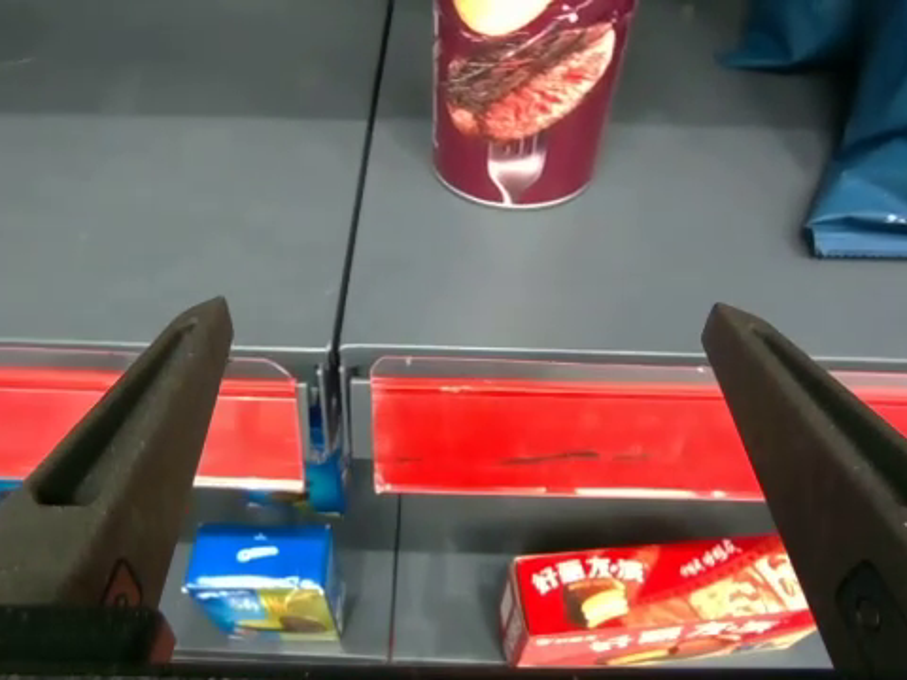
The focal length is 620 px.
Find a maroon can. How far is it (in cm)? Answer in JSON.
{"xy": [530, 53], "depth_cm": 20.5}
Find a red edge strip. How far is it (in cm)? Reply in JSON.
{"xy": [475, 435], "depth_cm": 20.5}
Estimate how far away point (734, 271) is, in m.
0.231
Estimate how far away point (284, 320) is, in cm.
21.6
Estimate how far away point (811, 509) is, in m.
0.089
